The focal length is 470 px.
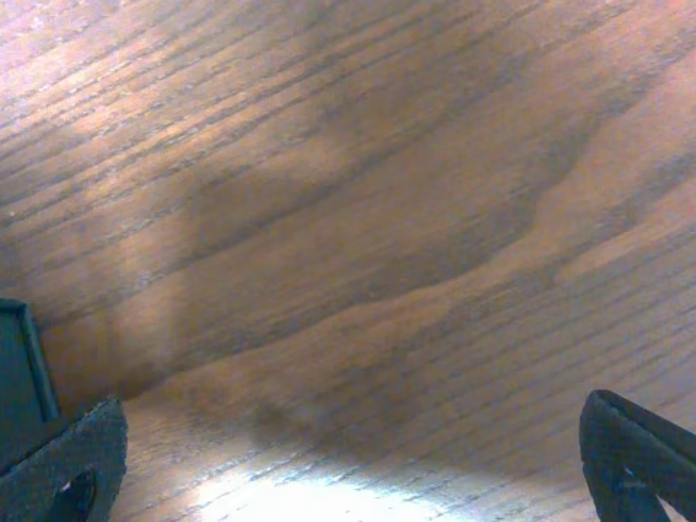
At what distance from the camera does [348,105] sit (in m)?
0.135

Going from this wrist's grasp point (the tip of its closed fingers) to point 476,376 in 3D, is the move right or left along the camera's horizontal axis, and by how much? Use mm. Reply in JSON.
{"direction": "right", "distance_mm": 34}

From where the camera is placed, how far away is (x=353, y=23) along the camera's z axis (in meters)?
0.138

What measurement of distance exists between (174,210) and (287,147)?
37 millimetres

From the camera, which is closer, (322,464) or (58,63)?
(322,464)

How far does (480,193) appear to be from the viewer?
0.128 m

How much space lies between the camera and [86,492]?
86 mm

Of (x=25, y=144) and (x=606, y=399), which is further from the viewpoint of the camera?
(x=25, y=144)

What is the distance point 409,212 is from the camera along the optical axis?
0.129 meters

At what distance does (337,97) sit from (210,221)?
1.99 inches

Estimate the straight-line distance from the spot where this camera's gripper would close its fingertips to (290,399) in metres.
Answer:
0.034

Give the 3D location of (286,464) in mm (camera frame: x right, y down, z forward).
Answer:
(-16, 53, 123)

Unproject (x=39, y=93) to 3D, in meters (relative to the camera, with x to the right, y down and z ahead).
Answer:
(-0.096, -0.052, 0.145)

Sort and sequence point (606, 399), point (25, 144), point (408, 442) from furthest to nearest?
point (25, 144)
point (408, 442)
point (606, 399)

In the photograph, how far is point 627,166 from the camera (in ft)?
0.410

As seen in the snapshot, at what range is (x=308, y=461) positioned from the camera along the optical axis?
12.3 cm

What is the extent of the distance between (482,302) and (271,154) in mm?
71

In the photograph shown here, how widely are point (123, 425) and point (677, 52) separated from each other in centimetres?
16.8

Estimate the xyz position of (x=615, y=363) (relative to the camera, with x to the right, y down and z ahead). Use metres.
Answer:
(0.068, 0.026, 0.119)

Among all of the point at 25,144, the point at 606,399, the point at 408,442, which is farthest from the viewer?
the point at 25,144

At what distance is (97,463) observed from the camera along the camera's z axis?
87 millimetres

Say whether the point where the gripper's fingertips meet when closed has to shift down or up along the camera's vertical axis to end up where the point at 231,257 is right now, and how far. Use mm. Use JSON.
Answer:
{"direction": "up", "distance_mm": 35}

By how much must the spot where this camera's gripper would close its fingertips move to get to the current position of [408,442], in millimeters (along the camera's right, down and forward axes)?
(16, 12, 26)

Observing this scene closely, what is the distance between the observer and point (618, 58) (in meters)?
0.129

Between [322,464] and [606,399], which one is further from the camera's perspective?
[322,464]

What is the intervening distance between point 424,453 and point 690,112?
0.378 ft

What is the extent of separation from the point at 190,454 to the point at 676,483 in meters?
0.109
